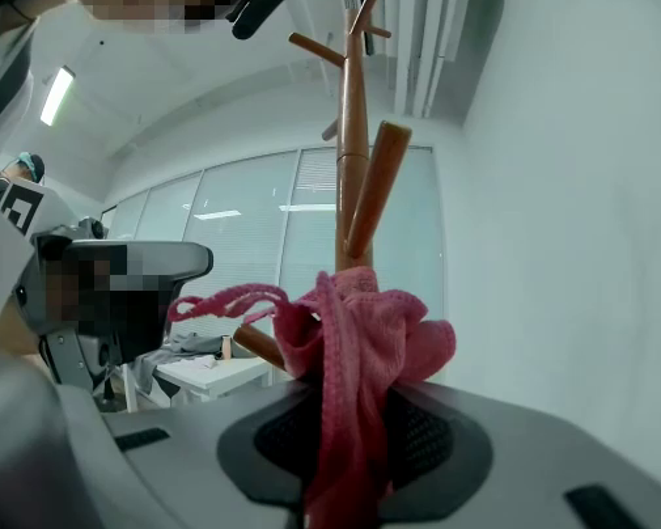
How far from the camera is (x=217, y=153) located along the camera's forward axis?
157.7 cm

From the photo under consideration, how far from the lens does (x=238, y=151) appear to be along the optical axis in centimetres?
151.8

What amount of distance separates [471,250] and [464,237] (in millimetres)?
93

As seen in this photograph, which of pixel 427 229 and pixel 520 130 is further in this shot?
pixel 427 229

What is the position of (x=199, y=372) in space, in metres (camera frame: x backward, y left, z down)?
(-0.655, 0.527, 0.408)

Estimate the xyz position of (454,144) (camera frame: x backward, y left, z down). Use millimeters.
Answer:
(-1146, -861, -888)

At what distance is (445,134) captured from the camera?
117.6 centimetres

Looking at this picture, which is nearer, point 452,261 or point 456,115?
point 452,261

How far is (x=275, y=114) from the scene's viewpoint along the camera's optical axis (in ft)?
5.011

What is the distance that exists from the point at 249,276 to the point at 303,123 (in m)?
1.248

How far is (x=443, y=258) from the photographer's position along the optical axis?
3.406 feet

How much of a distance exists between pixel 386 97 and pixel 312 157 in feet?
2.773

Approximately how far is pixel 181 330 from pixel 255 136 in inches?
64.37

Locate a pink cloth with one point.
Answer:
(359,338)

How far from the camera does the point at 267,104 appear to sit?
158.8 centimetres

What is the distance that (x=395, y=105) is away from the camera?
4.020 feet

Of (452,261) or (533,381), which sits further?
(452,261)

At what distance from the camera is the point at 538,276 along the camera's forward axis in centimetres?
52.2
